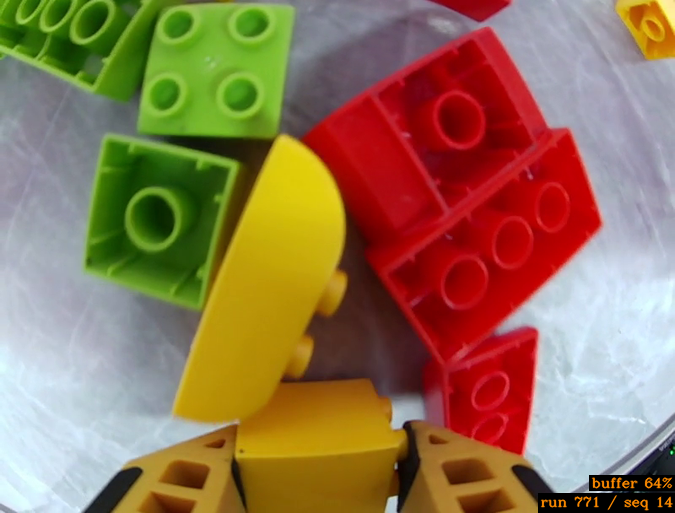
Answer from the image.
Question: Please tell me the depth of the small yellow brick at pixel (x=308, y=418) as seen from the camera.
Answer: 8.3 cm

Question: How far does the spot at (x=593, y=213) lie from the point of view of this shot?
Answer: 7.6 cm

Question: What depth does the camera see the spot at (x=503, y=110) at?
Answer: 7.0 cm

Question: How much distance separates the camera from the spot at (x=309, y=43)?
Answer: 8.0 cm

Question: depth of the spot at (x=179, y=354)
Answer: 9.8 cm

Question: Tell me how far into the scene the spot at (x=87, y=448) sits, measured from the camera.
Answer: 10.5 cm

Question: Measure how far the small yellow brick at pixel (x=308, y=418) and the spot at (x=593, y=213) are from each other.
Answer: 9.5 cm

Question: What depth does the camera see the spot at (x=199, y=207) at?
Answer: 7.9 cm

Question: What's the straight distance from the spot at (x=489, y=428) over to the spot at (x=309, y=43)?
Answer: 12.4 cm

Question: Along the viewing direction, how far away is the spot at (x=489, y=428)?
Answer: 9.4 cm

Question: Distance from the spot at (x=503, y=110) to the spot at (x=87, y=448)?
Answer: 18.6 cm

